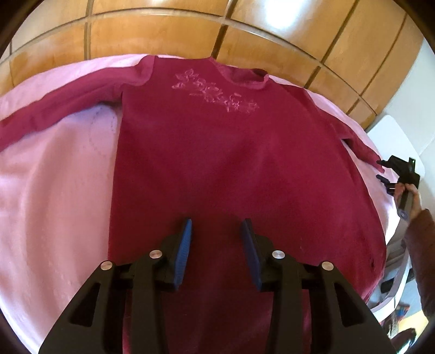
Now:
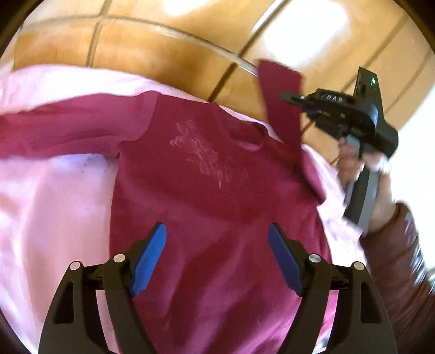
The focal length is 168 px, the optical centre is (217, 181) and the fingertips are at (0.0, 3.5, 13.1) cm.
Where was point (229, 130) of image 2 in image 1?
[230, 75]
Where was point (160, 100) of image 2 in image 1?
[157, 60]
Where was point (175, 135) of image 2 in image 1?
[176, 82]
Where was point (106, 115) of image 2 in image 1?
[108, 76]
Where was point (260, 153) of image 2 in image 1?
[264, 91]
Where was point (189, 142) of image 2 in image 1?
[191, 84]
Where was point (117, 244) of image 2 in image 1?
[124, 170]
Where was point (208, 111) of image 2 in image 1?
[207, 63]
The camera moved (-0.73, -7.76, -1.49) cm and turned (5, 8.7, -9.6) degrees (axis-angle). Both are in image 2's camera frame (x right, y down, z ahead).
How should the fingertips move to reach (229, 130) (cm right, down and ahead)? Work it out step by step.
Same point in image 1: (230, 75)
Lens distortion: too large to triangulate
Depth ≈ 31.5 cm
Right of the camera ≈ 2.4 cm
Down from the camera ≈ -9.9 cm
Offset = (right, down, depth) - fingertips = (2.4, -9.9, 31.5) - (0.0, 3.5, 13.1) = (2.4, -13.4, 18.4) cm
Would the fingertips close on that exact spot? no
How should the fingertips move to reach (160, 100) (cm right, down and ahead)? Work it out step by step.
Same point in image 1: (157, 60)
Lens distortion: too large to triangulate
Depth ≈ 24.8 cm
Right of the camera ≈ -9.7 cm
Down from the camera ≈ -13.7 cm
Offset = (right, down, depth) - fingertips = (-9.7, -13.7, 24.8) - (0.0, 3.5, 13.1) = (-9.7, -17.2, 11.7) cm
Would the fingertips close on that exact spot? no
